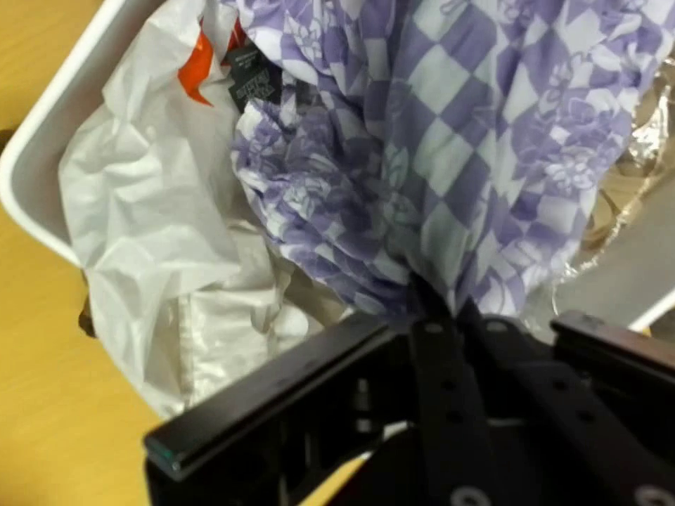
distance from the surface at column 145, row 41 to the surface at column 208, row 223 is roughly 76 mm
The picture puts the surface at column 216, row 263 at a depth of 213 mm.
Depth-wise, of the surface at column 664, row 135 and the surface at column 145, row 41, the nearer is the surface at column 145, row 41.
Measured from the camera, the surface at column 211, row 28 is 230 mm away.
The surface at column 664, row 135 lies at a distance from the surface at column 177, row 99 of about 237 mm.
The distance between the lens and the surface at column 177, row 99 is 226 mm.
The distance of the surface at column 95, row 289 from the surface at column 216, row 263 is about 52 mm.
